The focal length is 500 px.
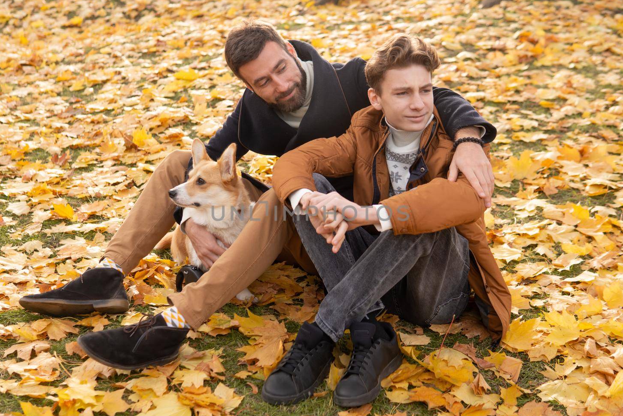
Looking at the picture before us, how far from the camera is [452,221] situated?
2.15 meters

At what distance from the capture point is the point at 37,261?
3.18 meters

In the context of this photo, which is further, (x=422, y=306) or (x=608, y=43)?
(x=608, y=43)

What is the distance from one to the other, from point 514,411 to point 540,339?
54cm

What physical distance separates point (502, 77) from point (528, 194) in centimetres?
252

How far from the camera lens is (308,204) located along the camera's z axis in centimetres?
234

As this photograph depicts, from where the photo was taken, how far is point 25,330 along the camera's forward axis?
250 centimetres

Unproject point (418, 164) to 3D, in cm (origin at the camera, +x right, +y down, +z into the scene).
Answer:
(54, -22, 250)

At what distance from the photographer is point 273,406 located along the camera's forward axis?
85.6 inches

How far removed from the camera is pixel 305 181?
2468 millimetres

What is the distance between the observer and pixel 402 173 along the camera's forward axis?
2647 millimetres

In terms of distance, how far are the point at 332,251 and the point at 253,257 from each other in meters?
0.44

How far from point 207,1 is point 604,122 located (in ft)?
23.2

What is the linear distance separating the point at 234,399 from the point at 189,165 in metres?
1.55

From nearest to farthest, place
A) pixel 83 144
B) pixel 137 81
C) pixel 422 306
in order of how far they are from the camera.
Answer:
pixel 422 306 < pixel 83 144 < pixel 137 81

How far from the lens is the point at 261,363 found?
2.38 m

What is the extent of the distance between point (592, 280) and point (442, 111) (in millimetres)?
1375

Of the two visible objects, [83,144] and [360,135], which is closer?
[360,135]

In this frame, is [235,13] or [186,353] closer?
[186,353]

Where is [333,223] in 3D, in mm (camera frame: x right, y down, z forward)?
(101, 71, 2254)

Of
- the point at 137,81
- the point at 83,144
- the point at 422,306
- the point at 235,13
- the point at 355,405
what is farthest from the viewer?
the point at 235,13

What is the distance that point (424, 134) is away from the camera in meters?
2.57

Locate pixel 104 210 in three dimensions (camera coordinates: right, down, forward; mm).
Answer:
(-1577, 18, 3800)
